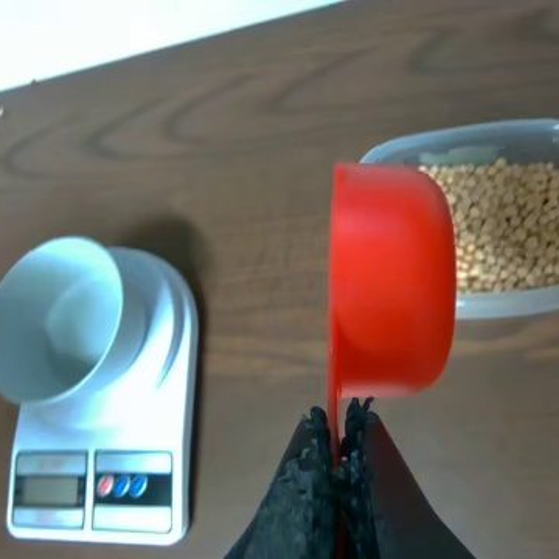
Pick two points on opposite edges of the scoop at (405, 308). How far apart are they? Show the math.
Actual span ≈ 2.4 cm
Endpoints: (330, 307), (454, 310)
Span in the image = √((454 - 330)² + (310 - 307)²) = 124 px
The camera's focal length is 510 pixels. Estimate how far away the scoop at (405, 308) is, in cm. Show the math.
Distance from the camera = focal length · actual span / span in the image = 510 · 2.4 / 124 = 9.9 cm
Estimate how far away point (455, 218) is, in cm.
31.8
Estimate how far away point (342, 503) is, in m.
0.070
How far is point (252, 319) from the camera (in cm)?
40.0
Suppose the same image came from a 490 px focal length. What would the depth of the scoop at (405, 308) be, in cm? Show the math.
Distance from the camera = focal length · actual span / span in the image = 490 · 2.4 / 124 = 9.5 cm
